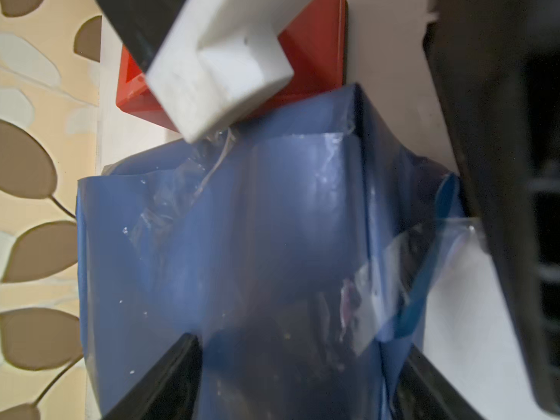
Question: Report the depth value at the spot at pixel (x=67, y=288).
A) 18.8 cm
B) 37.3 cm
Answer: B) 37.3 cm

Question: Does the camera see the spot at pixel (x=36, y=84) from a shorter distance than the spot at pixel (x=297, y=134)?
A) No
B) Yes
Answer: A) No

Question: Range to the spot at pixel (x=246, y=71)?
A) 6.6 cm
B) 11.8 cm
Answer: A) 6.6 cm

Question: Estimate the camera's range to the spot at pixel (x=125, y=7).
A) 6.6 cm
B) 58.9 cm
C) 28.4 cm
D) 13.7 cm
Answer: A) 6.6 cm

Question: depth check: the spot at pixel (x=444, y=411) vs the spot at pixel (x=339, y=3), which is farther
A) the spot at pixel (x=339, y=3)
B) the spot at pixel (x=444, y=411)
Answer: A) the spot at pixel (x=339, y=3)

